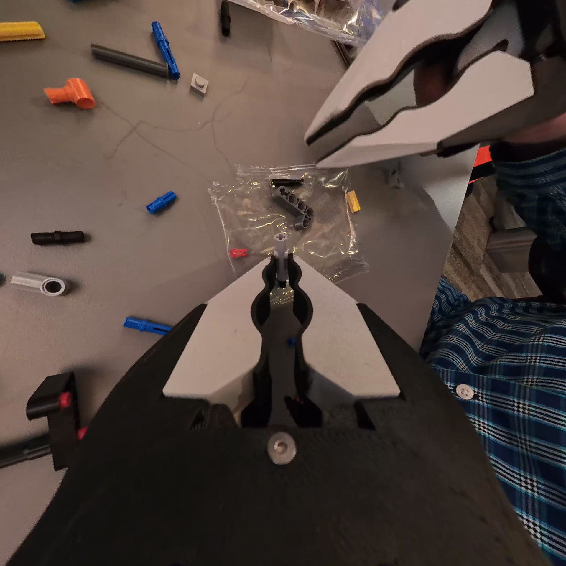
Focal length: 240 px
Looking at this photo, what's the depth of the surface at column 144, row 205? Answer in cm. Roughly is fine. Just the number. -> 12
The surface at column 358, row 34 is how far from the camera? Answer in cm. Roughly is fine. Just the number. -> 19
Nearer to camera: the surface at column 114, row 95, or the surface at column 196, row 400? -> surface at column 196, row 400
For the surface at column 494, row 231 and the surface at column 85, row 131, whose distance to the camera is larger? -> surface at column 494, row 231
What is the depth value of the surface at column 68, row 193? Answer in cm. Roughly is fine. Just the number. -> 10
For the log: distance between the surface at column 144, row 205 and the surface at column 494, row 231? Answer in cm. Roughly is fine. Just the number. -> 281
